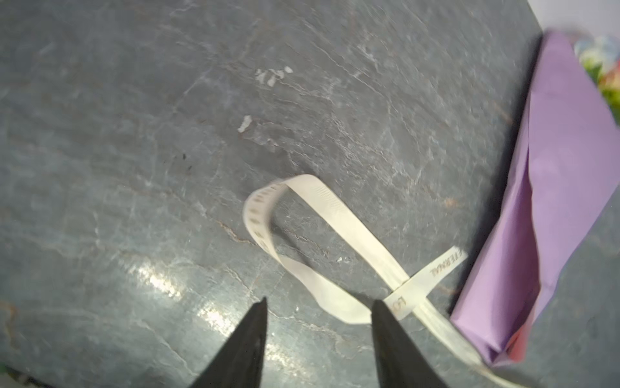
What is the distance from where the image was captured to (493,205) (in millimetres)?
325

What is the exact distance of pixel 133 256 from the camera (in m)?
0.172

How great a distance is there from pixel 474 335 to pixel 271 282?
0.884 ft

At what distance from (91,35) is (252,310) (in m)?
0.225

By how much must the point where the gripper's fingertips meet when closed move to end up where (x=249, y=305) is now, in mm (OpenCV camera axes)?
(-59, 49, 108)

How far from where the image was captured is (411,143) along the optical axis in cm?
27.2

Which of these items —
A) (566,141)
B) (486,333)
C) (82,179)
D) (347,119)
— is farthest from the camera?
(566,141)

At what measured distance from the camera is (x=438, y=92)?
0.289 meters

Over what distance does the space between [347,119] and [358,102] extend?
0.080ft

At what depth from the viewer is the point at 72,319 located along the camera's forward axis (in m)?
0.159

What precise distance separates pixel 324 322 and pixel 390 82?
265mm

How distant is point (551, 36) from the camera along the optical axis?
13.95 inches

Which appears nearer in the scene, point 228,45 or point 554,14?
point 228,45

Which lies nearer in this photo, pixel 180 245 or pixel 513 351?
pixel 180 245

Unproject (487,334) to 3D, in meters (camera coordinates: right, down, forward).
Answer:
(0.215, 0.166, 0.269)

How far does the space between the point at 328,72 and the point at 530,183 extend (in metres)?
0.302

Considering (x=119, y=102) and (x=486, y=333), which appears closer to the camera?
(x=119, y=102)

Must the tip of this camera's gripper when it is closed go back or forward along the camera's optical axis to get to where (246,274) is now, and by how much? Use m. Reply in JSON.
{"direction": "forward", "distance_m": 0.108}

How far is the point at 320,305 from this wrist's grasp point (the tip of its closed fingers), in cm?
14.6

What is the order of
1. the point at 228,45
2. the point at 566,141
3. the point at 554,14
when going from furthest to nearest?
the point at 554,14 > the point at 566,141 > the point at 228,45

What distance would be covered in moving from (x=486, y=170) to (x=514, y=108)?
0.119 meters

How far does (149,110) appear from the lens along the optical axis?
17.7 cm

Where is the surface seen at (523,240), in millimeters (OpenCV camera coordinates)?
(276, 61, 285)

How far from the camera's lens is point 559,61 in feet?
1.124

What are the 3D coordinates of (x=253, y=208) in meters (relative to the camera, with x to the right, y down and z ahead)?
(-0.056, 0.015, 0.205)

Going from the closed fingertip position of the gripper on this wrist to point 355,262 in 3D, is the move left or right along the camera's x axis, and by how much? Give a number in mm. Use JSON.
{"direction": "right", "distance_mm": 47}

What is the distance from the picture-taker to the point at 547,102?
32.3cm
